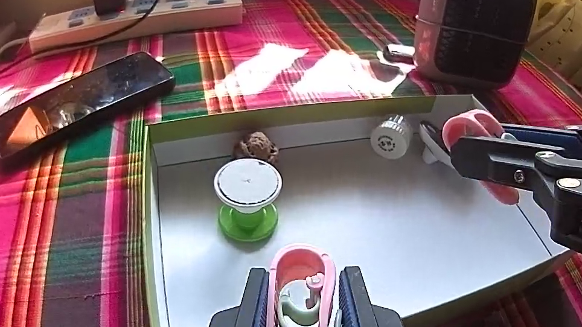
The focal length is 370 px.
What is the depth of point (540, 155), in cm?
11.1
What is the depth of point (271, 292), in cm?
11.0
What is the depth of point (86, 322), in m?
0.155
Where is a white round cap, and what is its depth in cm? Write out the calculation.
Pixel: (247, 183)
Endpoints: (216, 174), (277, 195)
Apparent span = sqrt((277 - 216)**2 + (195 - 174)**2) = 65 px
Real span ~ 3.3 cm
Depth = focal length * real span / apparent span = 370 * 3.3 / 65 = 18.8 cm
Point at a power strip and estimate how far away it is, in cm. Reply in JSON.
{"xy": [217, 6], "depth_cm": 36.9}
